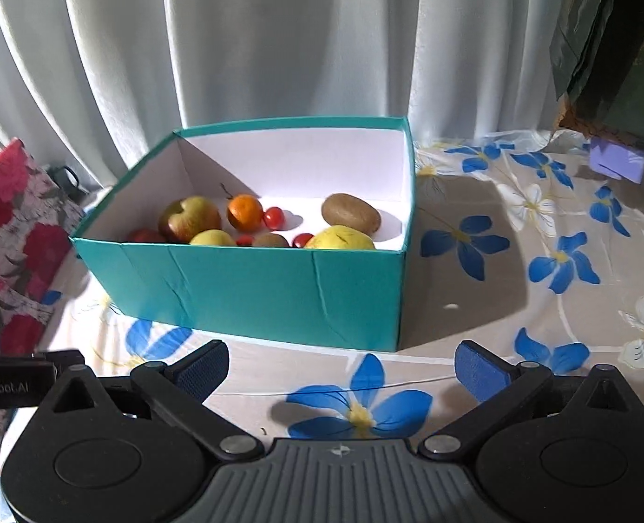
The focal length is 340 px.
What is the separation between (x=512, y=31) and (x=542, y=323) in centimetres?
41.2

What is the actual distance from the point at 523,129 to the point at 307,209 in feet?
1.334

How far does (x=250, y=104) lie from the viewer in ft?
1.529

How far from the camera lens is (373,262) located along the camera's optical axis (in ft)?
0.664

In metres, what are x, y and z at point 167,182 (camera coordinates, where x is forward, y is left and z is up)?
(0.396, 0.193, 0.098)

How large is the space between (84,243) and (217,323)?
0.454 ft

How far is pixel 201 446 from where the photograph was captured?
58mm

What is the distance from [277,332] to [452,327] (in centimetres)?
14.8

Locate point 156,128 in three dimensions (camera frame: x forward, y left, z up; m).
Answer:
(0.461, 0.255, 0.202)

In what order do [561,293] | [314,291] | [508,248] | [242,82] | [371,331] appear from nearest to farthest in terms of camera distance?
[314,291] < [371,331] < [561,293] < [508,248] < [242,82]

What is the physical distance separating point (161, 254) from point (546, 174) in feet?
1.643

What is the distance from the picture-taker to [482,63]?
1.343ft

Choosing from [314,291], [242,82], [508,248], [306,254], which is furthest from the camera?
[242,82]

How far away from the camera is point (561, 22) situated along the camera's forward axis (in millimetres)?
275

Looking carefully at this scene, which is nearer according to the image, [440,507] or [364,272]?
[440,507]

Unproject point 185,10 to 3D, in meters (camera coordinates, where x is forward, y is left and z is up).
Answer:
(0.331, 0.178, 0.317)

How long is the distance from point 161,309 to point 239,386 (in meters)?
0.103

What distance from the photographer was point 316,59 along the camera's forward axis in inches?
17.00

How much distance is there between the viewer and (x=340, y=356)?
27.3 cm

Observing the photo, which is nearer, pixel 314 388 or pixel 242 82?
pixel 314 388

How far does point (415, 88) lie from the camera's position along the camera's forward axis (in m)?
0.461

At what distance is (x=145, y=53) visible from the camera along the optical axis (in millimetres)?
376

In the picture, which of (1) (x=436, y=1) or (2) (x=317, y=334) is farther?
(1) (x=436, y=1)
